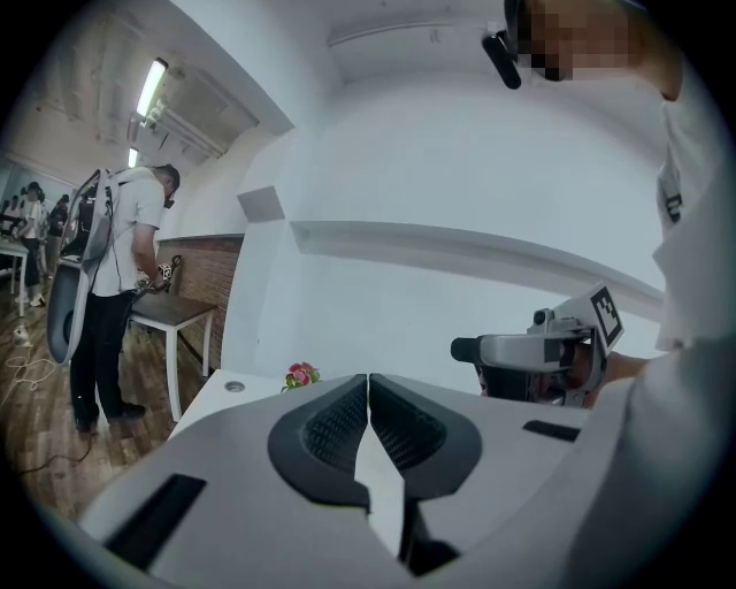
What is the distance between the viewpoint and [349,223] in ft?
2.813

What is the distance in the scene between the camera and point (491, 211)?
623 mm

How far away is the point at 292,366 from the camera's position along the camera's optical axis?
0.438 meters

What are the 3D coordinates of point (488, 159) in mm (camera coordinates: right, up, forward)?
(606, 674, 645)

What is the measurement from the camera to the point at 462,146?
69.0 cm

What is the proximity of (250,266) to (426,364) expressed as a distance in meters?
1.173

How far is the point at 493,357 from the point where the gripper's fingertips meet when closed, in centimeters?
9.8

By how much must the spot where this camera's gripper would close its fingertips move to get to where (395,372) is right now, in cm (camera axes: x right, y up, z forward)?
(12.7, -35.0, 71.5)

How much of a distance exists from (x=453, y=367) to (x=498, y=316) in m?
0.324

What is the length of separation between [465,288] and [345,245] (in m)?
0.686

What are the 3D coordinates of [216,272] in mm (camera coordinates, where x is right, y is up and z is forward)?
(-1583, 213, 1473)

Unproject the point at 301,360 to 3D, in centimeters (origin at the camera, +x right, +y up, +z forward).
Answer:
(-41.0, -42.3, 99.5)

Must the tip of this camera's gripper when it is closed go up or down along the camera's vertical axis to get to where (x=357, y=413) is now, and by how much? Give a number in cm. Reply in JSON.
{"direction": "down", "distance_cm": 1.9}

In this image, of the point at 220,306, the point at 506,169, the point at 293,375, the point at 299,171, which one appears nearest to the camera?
the point at 293,375

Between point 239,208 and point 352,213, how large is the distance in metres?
1.204

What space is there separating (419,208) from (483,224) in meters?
0.289

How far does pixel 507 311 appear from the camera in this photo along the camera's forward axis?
2.287ft

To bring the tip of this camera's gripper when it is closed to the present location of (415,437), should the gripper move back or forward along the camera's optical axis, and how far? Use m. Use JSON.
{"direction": "back", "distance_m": 0.045}

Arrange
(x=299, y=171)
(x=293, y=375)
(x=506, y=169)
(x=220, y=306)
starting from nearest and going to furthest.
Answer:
(x=293, y=375), (x=506, y=169), (x=299, y=171), (x=220, y=306)

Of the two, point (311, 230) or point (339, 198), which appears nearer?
point (339, 198)

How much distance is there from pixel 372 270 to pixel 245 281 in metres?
0.809

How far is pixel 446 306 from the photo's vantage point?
0.791 metres

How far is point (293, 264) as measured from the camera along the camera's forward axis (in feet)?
3.454

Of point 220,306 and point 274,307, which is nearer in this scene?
point 274,307

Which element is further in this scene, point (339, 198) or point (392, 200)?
point (339, 198)

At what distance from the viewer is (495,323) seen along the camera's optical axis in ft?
2.331

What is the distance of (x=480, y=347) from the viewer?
128mm
